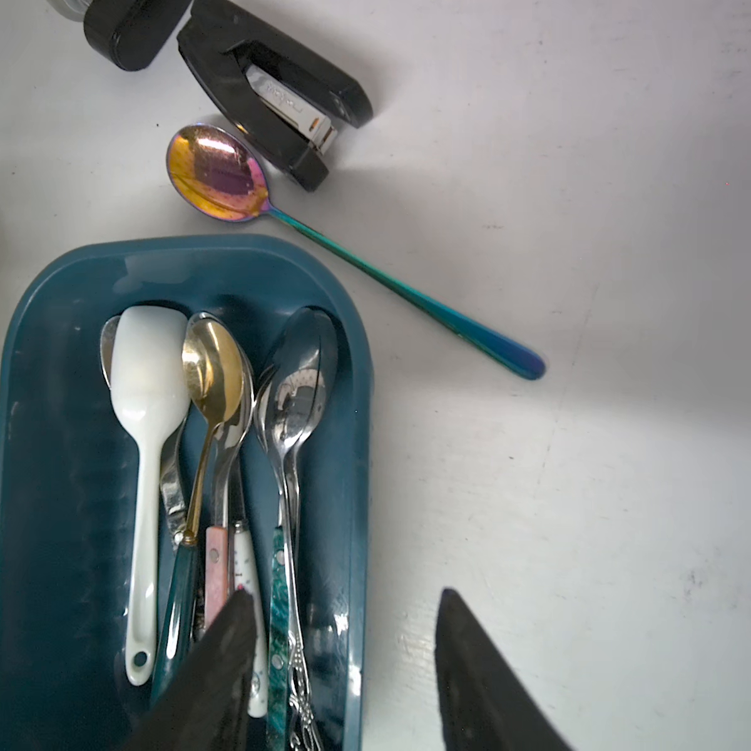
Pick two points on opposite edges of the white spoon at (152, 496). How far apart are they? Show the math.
Actual span: about 15.5 cm
Edges: (147, 306), (156, 614)
Apparent span = sqrt((156 - 147)^2 + (614 - 306)^2) = 308 px
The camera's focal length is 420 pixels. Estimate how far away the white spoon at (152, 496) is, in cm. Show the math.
Distance from the camera = focal length * actual span / apparent span = 420 * 15.5 / 308 = 21.1 cm
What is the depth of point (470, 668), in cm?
7.0
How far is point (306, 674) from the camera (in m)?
0.191
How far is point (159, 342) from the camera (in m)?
0.208
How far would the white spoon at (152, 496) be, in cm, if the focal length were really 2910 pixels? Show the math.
Distance from the camera = focal length * actual span / apparent span = 2910 * 15.5 / 308 = 146.4 cm
